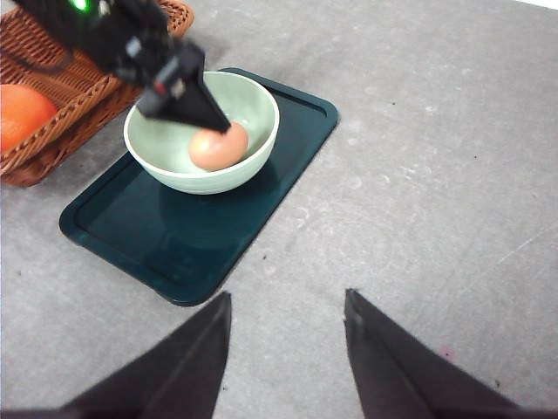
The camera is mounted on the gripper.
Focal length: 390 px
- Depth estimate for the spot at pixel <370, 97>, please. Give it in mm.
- Estimated at 454 millimeters.
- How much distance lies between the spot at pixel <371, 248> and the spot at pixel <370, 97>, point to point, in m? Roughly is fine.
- ~0.20 meters
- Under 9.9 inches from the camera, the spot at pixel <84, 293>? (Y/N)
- N.
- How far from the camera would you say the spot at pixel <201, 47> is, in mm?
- The spot at pixel <201, 47> sits about 512 millimeters away.
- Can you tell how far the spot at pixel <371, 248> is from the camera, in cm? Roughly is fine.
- Estimated at 34 centimeters.
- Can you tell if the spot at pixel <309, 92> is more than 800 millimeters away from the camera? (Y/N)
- N.
